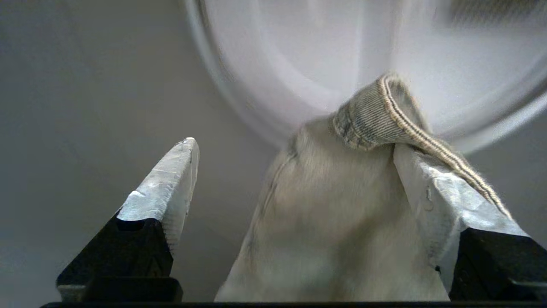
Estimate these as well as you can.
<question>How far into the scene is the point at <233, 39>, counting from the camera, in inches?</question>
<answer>19.8 in</answer>
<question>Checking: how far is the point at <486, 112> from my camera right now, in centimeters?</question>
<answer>49.7 cm</answer>
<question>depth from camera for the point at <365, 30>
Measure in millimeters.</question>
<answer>471 mm</answer>
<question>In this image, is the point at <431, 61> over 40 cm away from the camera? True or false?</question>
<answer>true</answer>
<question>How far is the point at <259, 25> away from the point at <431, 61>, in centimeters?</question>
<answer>30.7 cm</answer>
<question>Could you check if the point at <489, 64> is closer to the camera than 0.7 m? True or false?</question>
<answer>true</answer>
